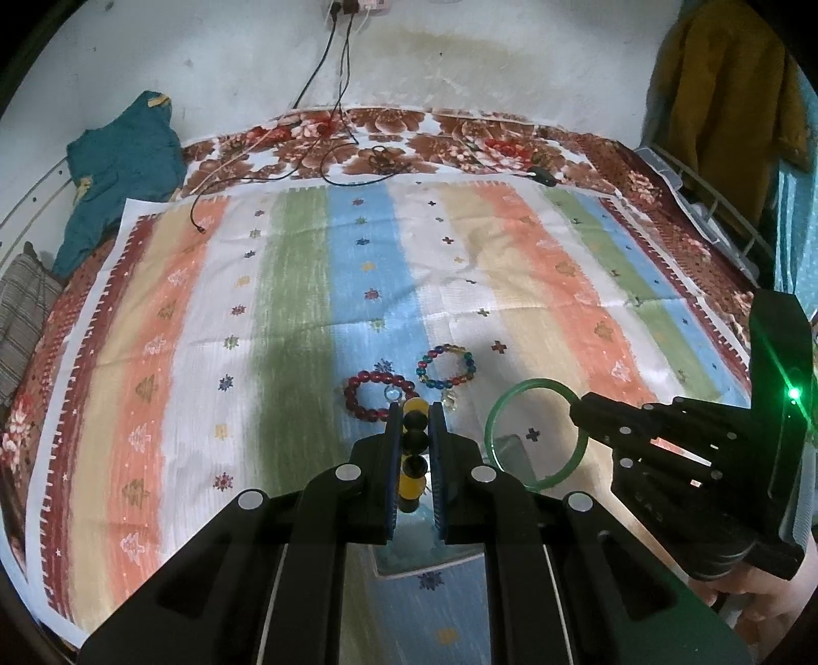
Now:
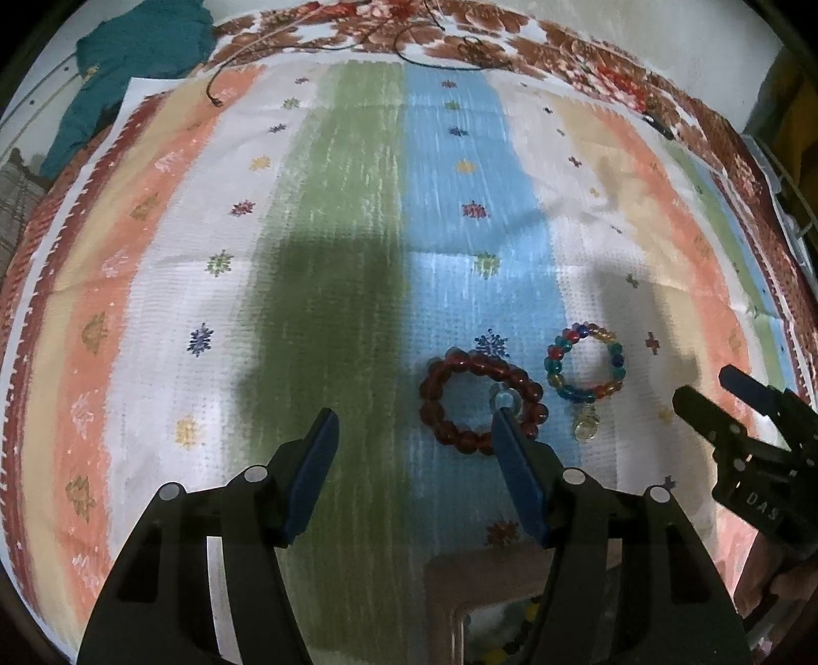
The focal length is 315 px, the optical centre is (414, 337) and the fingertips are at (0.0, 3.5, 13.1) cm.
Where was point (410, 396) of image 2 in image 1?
[340, 397]
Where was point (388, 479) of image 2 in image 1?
[332, 440]
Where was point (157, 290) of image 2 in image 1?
[192, 359]
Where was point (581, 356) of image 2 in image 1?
[440, 363]
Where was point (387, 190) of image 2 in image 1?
[321, 291]
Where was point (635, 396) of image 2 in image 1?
[487, 381]
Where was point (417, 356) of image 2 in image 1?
[342, 377]
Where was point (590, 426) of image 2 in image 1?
[451, 401]
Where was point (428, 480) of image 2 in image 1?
[353, 438]
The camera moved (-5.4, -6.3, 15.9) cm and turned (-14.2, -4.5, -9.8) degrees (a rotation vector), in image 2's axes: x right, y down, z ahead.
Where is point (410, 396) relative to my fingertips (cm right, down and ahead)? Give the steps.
Same point in image 1: (340, 397)
Lens distortion: small
Corrected for the turn = (340, 397) rotated by (14.2, 4.5, 9.8) degrees = (364, 307)
Parallax in y = 307 − 396 = -89 px
Pixels from centre = 307 − 337 = -30 px
Depth = (focal length × move down − pixels from centre × move ahead) ÷ parallax = (315 × (-6.3) − (-30) × 15.9) ÷ (-89) = (-1984.5 − (-477)) ÷ (-89) = -1507.5 ÷ (-89) = 16.9 cm
Right of the camera = (x − centre x) × depth ÷ focal length = (410 − 414) × 16.9 ÷ 315 = -0.2 cm
Down from the camera = (y − centre y) × depth ÷ focal length = (396 − 337) × 16.9 ÷ 315 = 3.2 cm
Offset = (right, down, depth) − fingertips = (-0.2, 3.2, 16.9) − (0.0, 3.5, 13.1) = (-0.2, -0.3, 3.8) cm
Between the fingers? no
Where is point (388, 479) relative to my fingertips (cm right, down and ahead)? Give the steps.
Same point in image 1: (332, 440)
Lens distortion: small
Corrected for the turn = (332, 440) rotated by (14.2, 4.5, 9.8) degrees = (352, 346)
Parallax in y = 346 − 479 = -133 px
Pixels from centre = 346 − 337 = 9 px
Depth = (focal length × move down − pixels from centre × move ahead) ÷ parallax = (315 × (-6.3) − 9 × 15.9) ÷ (-133) = (-1984.5 − 143.1) ÷ (-133) = -2127.6 ÷ (-133) = 16.0 cm
Right of the camera ≈ -1.4 cm
Down from the camera ≈ 7.7 cm
Offset = (right, down, depth) − fingertips = (-1.4, 7.7, 16.0) − (0.0, 3.5, 13.1) = (-1.4, 4.2, 2.9) cm
Between the fingers? no
